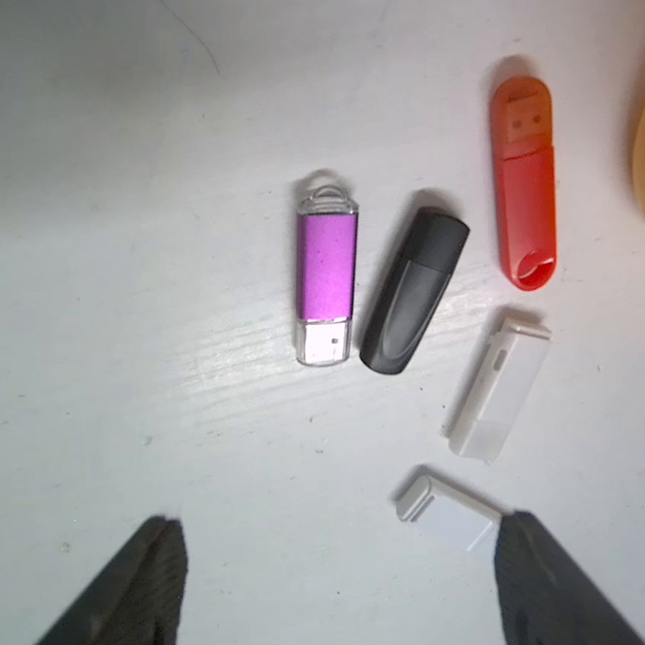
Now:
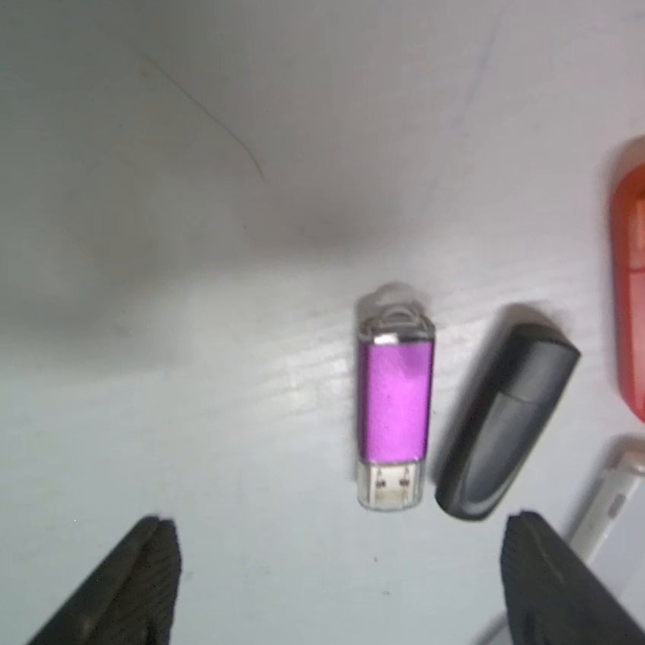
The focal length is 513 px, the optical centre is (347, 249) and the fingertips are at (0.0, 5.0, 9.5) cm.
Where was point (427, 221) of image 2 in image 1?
[351, 117]
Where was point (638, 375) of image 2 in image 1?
[512, 245]
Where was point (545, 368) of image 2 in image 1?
[444, 240]
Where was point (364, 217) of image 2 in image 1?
[300, 111]
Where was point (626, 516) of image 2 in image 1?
[507, 368]
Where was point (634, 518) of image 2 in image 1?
[514, 370]
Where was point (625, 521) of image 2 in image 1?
[507, 372]
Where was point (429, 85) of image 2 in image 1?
[352, 3]
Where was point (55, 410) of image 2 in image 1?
[31, 280]
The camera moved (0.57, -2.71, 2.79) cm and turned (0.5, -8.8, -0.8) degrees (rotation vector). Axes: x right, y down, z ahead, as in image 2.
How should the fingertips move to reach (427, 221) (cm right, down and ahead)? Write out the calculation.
Same point in image 1: (351, 117)
Lens distortion: small
Corrected for the turn = (351, 117) rotated by (-0.5, 8.8, 0.8) degrees = (432, 121)
Shift in y = 121 − 221 = -100 px
Pixels from centre = 121 − 249 = -128 px
Depth = (focal length × move down − pixels from centre × move ahead) ÷ shift = (513 × (-2.71) − (-128) × 2.79) ÷ (-100) = (-1390.23 − (-357.12)) ÷ (-100) = -1033.11 ÷ (-100) = 10.3 cm
Right of the camera = (x − centre x) × depth ÷ focal length = (427 − 347) × 10.3 ÷ 513 = 1.6 cm
Down from the camera = (y − centre y) × depth ÷ focal length = (221 − 249) × 10.3 ÷ 513 = -0.6 cm
Offset = (right, down, depth) − fingertips = (1.6, -0.6, 10.3) − (0.0, 5.0, 9.5) = (1.6, -5.6, 0.8) cm
Between the fingers? no
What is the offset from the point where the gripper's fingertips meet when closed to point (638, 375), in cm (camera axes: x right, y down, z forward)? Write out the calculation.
Same point in image 1: (512, 245)
Lens distortion: small
Corrected for the turn = (512, 245) rotated by (-0.5, 8.8, 0.8) degrees = (604, 252)
Shift in y = 252 − 375 = -123 px
Pixels from centre = 252 − 249 = 3 px
Depth = (focal length × move down − pixels from centre × move ahead) ÷ shift = (513 × (-2.71) − 3 × 2.79) ÷ (-123) = (-1390.23 − 8.37) ÷ (-123) = -1398.6 ÷ (-123) = 11.4 cm
Right of the camera ≈ 6.5 cm
Down from the camera ≈ 2.6 cm
Offset = (right, down, depth) − fingertips = (6.5, 2.6, 11.4) − (0.0, 5.0, 9.5) = (6.5, -2.4, 1.9) cm
Between the fingers? no
